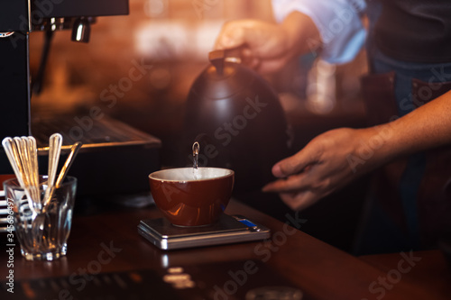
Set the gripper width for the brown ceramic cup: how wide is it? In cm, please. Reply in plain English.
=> It measures about 9.1 centimeters.
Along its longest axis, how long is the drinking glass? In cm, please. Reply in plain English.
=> About 9.2 centimeters.
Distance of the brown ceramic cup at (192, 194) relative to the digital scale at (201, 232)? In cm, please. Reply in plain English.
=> My estimate is 4.5 centimeters.
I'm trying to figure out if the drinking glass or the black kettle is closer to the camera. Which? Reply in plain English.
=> Looks like the drinking glass.
